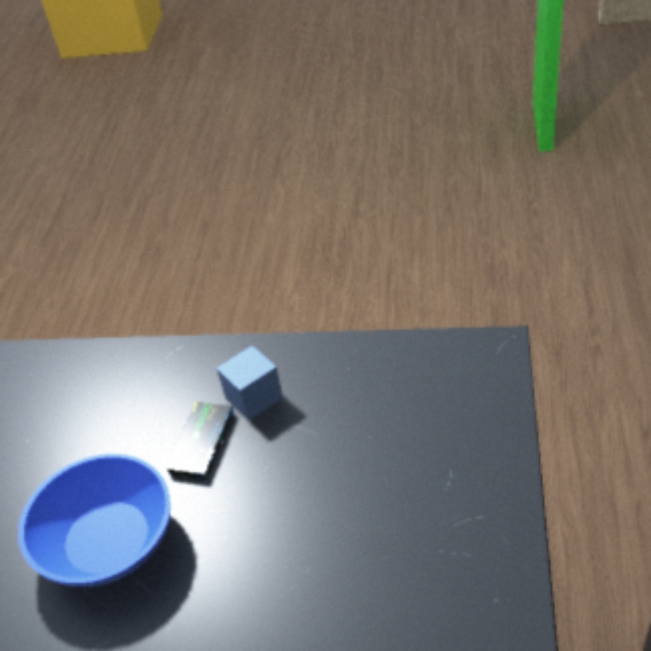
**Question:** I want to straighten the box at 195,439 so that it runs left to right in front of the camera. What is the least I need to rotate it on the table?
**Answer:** 76°

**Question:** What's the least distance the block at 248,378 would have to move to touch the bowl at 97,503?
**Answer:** 0.109 metres

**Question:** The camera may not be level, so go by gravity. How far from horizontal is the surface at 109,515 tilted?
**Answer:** 0°

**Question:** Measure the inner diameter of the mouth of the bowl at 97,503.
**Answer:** 0.125 metres

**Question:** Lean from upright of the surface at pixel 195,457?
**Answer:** 89°

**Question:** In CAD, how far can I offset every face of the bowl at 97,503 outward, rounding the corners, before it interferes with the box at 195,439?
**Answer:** 0.026 metres

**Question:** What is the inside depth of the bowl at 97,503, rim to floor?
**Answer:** 0.035 metres

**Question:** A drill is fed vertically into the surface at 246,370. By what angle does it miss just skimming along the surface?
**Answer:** 89°

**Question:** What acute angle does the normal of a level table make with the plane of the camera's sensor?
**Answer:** 43°

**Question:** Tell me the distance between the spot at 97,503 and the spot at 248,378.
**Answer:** 0.180 metres

